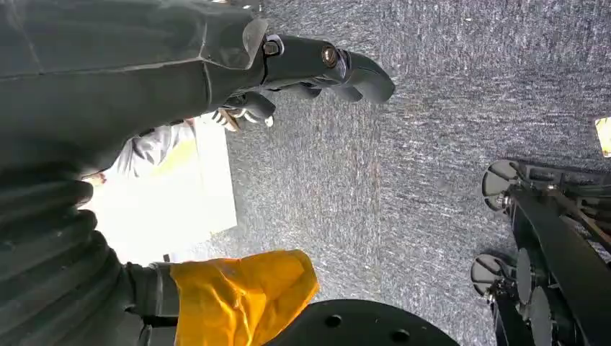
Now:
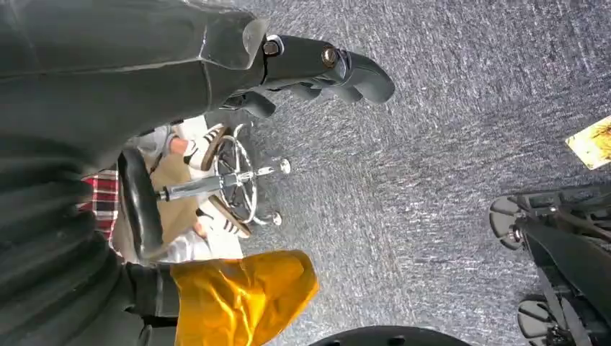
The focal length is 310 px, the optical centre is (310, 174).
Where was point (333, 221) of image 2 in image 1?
[326, 137]
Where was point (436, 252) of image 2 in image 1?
[419, 192]
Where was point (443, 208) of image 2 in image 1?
[441, 154]
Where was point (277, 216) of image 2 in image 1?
[269, 117]
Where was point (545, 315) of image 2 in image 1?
[497, 268]
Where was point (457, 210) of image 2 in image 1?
[454, 159]
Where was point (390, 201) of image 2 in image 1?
[390, 133]
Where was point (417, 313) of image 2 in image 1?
[383, 238]
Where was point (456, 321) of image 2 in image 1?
[416, 254]
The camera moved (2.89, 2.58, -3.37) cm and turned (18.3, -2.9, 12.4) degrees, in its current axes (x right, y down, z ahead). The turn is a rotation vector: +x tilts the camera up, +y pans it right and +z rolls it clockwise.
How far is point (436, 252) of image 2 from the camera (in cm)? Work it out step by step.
Match in image 1: (419, 192)
Lens distortion: small
Corrected for the turn = (419, 192) rotated by (-18.3, 2.9, -12.4) degrees = (457, 269)
Parallax in x = 457 − 436 = 21 px
Pixels from centre = 457 − 310 = 147 px
Depth = (focal length × move right − pixels from centre × move ahead) / parallax = (310 × 2.89 − 147 × (-3.37)) / 21 = (895.9 − (-495.39)) / 21 = 1391.29 / 21 = 66.3 cm
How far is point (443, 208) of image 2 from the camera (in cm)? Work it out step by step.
Match in image 1: (441, 154)
Lens distortion: small
Corrected for the turn = (441, 154) rotated by (-18.3, 2.9, -12.4) degrees = (465, 224)
Parallax in x = 465 − 443 = 22 px
Pixels from centre = 465 − 310 = 155 px
Depth = (focal length × move right − pixels from centre × move ahead) / parallax = (310 × 2.89 − 155 × (-3.37)) / 22 = (895.9 − (-522.35)) / 22 = 1418.25 / 22 = 64.5 cm
